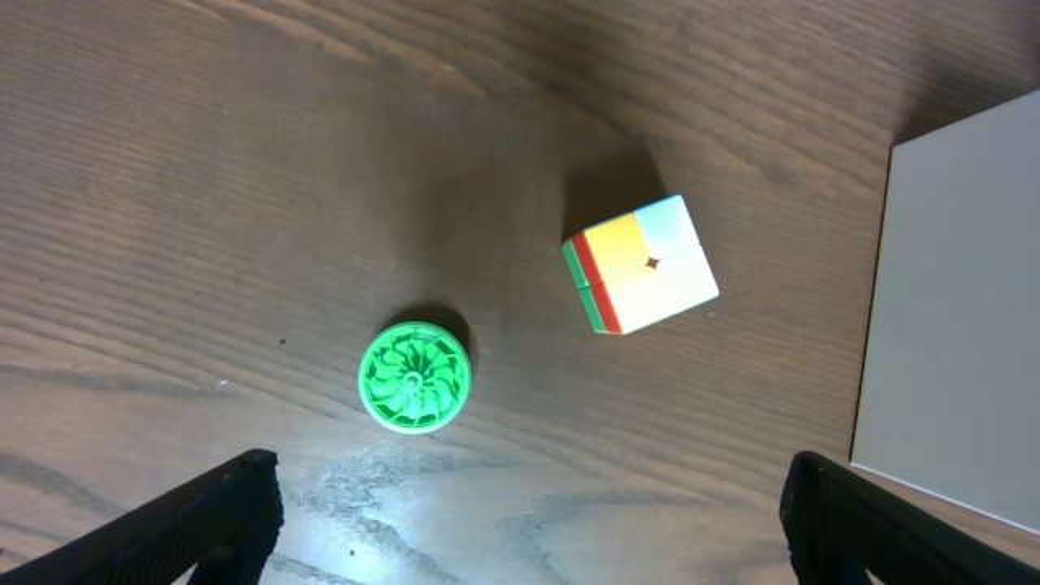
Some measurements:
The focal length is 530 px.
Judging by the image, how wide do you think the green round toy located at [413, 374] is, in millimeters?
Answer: 50
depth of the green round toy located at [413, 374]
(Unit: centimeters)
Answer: 24.1
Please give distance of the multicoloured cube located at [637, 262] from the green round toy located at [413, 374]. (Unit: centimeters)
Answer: 11.3
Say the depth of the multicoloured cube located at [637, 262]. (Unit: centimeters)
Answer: 23.2
